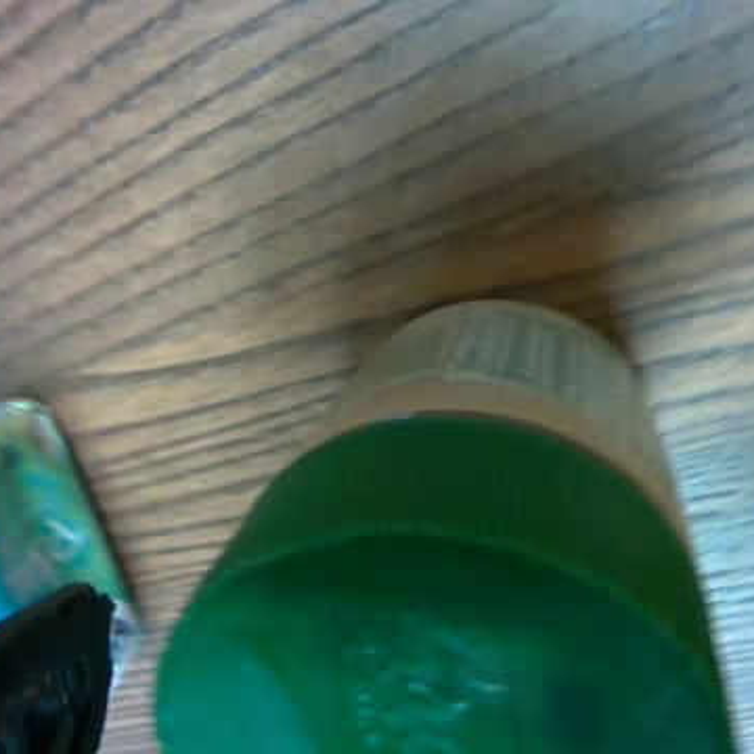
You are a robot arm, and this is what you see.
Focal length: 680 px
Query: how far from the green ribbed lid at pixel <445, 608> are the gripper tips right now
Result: 0.028 metres
